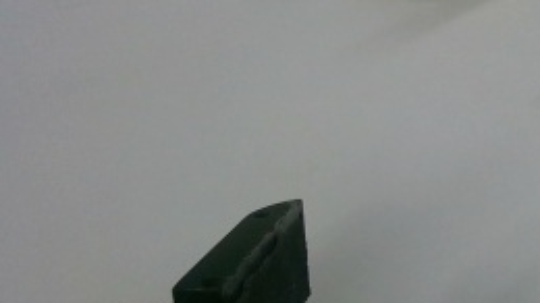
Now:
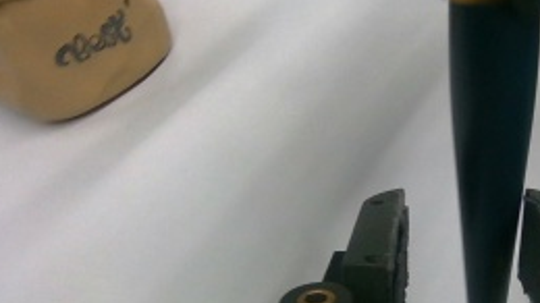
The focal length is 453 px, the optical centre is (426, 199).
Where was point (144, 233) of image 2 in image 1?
[457, 64]
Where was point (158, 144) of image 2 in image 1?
[469, 19]
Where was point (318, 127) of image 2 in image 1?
out of view
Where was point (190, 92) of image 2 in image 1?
out of view
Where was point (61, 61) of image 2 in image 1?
out of view
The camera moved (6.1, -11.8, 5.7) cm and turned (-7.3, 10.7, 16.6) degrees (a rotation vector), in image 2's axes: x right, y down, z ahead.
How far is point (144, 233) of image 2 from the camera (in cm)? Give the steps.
Match in image 1: (457, 64)
Lens distortion: small
With the camera's turn undone = (457, 64) rotated by (7.3, -10.7, -16.6) degrees = (321, 6)
Shift in y = 6 − 233 = -227 px
Pixels from centre = 6 − 199 = -193 px
Depth = (focal length × move down − pixels from centre × move ahead) / shift = (453 × (-11.8) − (-193) × 5.7) / (-227) = (-5345.4 − (-1100.1)) / (-227) = -4245.3 / (-227) = 18.7 cm
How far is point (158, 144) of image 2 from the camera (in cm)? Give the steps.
Match in image 1: (469, 19)
Lens distortion: small
With the camera's turn undone = (469, 19) rotated by (7.3, -10.7, -16.6) degrees = (319, -46)
Shift in y = -46 − 144 = -190 px
Pixels from centre = -46 − 199 = -245 px
Depth = (focal length × move down − pixels from centre × move ahead) / shift = (453 × (-11.8) − (-245) × 5.7) / (-190) = (-5345.4 − (-1396.5)) / (-190) = -3948.9 / (-190) = 20.8 cm
